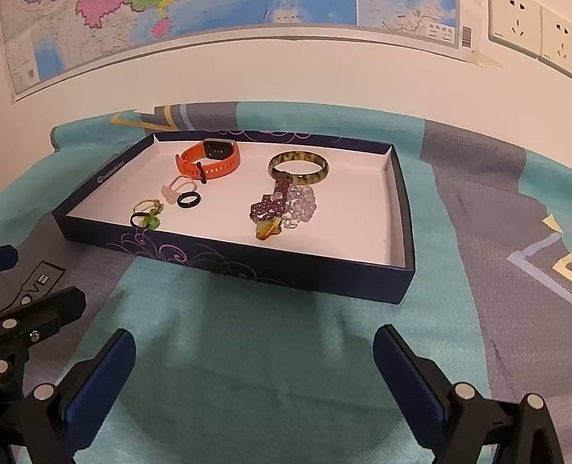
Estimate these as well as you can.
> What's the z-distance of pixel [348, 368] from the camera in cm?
14.3 cm
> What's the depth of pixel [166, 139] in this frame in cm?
35.0 cm
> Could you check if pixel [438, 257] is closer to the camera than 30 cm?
yes
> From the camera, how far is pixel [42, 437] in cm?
3.6 cm
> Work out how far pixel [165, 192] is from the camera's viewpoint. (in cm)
26.5 cm
